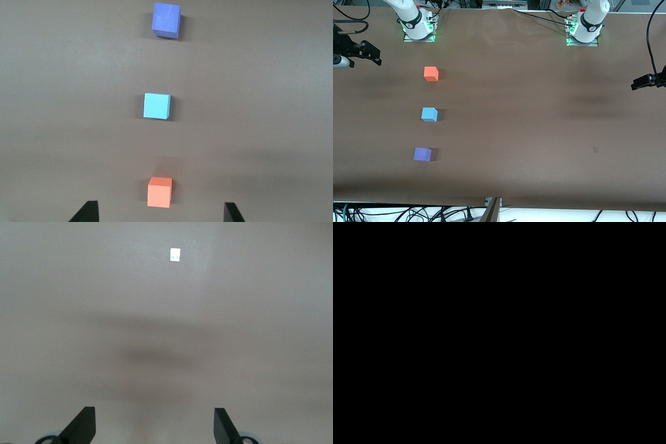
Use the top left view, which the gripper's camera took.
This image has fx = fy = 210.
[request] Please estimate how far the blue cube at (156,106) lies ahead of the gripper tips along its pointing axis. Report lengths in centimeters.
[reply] Estimated 38.3 cm.
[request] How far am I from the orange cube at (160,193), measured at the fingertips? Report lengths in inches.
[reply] Close to 17.1 in.
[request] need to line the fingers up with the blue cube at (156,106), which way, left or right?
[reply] That's left.
